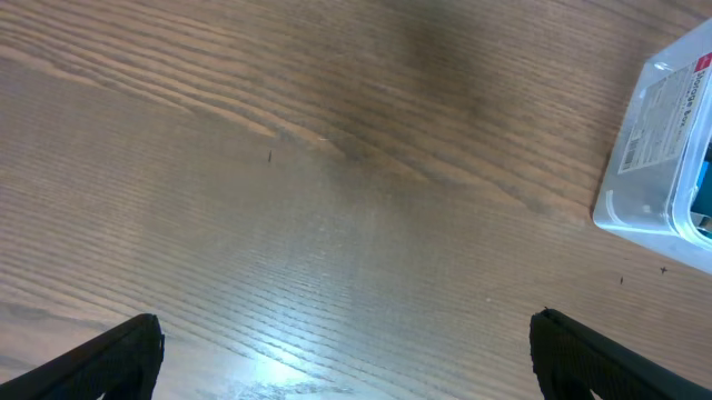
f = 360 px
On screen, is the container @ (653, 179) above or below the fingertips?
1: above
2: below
1
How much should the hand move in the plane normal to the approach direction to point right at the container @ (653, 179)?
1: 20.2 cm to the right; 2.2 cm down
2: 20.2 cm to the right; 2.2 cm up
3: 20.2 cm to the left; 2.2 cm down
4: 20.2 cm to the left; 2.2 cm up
1
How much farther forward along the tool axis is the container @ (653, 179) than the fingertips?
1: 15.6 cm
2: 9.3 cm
1
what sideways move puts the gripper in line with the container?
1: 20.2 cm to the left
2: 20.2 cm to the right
2
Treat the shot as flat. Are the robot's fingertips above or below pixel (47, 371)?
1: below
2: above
2
